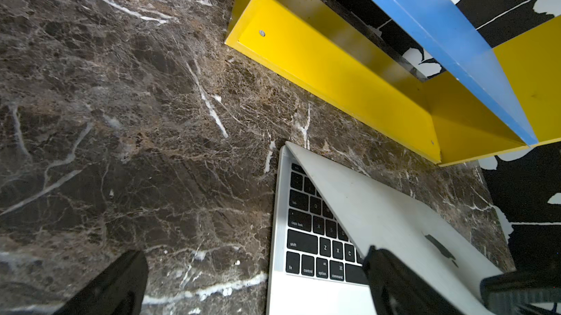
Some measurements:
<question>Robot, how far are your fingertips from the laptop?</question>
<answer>0.171 m</answer>
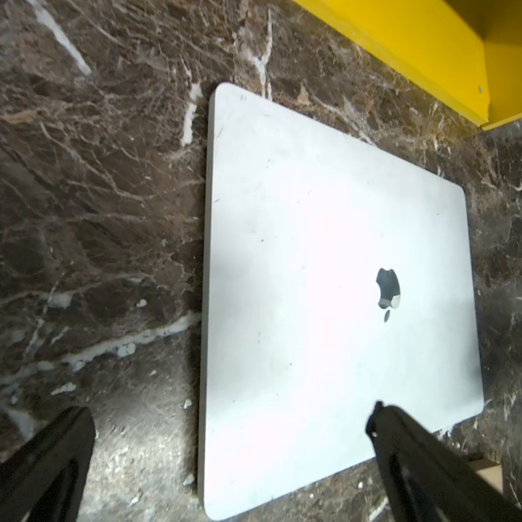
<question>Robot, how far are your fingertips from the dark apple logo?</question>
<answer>0.178 m</answer>
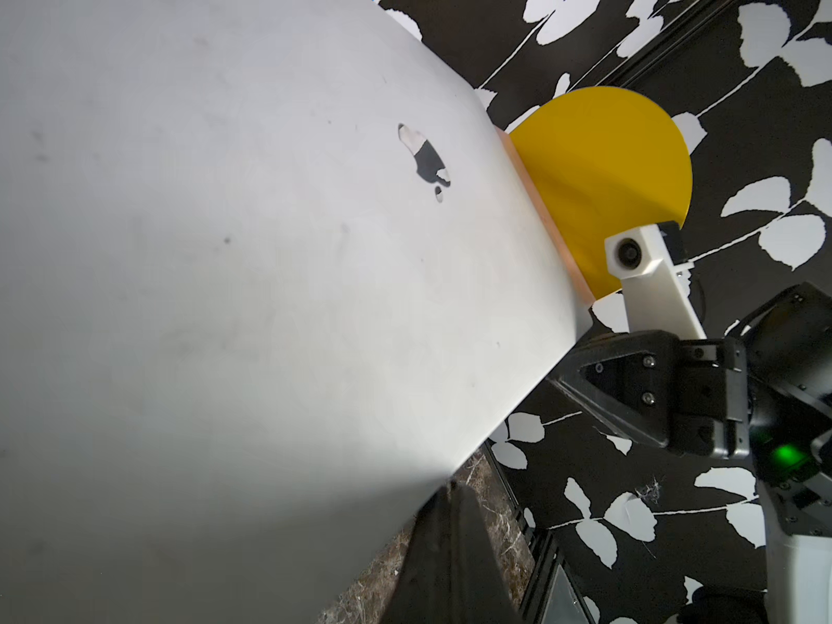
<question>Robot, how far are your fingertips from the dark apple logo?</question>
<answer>0.117 m</answer>
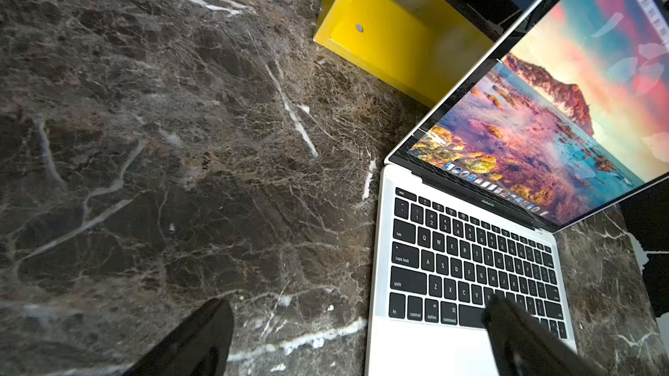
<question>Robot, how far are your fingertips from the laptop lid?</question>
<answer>0.244 m</answer>
